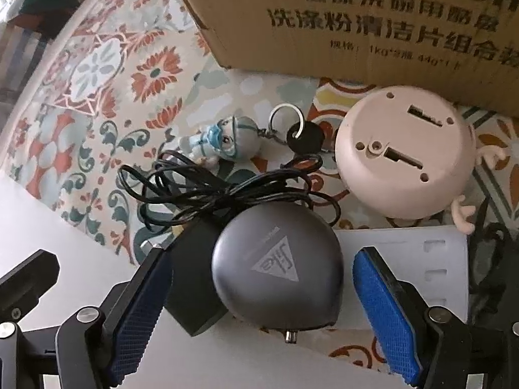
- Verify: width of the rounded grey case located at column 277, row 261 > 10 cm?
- no
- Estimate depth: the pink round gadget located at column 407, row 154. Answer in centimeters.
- 12.9 cm
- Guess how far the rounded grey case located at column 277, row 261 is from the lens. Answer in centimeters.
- 11.5 cm
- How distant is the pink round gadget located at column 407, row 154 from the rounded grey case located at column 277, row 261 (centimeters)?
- 7.4 cm
